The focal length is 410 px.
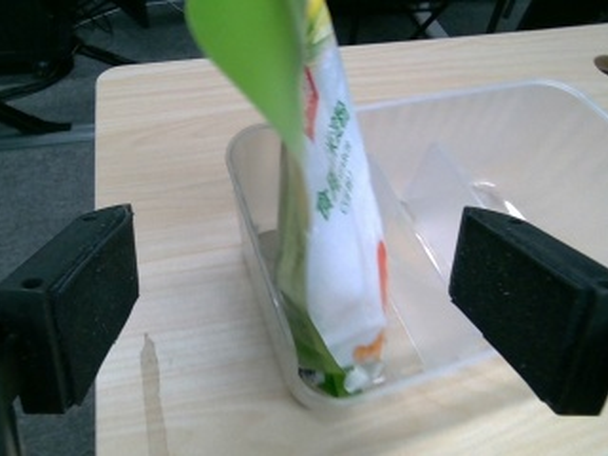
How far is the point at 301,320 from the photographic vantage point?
169mm

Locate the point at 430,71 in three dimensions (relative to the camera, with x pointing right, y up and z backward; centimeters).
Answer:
(13.2, 16.5, -44.7)

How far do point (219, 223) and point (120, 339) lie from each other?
0.104m

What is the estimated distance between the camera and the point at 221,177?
1.068ft

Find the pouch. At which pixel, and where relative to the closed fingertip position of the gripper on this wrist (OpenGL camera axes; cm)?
(333, 228), offset (1.1, 0.2, -4.4)

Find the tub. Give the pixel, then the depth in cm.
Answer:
[529,143], 31.1 cm

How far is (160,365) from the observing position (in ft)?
0.770

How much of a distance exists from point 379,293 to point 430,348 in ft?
0.310

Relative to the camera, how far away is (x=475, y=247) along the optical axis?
97 mm

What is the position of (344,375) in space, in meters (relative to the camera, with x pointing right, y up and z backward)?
(0.019, -0.070, -0.198)

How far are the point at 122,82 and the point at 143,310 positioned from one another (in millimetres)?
243

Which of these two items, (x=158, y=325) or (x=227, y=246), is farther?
(x=227, y=246)

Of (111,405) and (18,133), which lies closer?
(111,405)

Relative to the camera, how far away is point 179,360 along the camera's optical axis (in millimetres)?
238

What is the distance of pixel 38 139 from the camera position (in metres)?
1.133

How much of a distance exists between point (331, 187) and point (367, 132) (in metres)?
0.119

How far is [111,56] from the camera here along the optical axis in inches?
53.65

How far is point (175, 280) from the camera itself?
0.268 meters

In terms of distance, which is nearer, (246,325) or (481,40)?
(246,325)
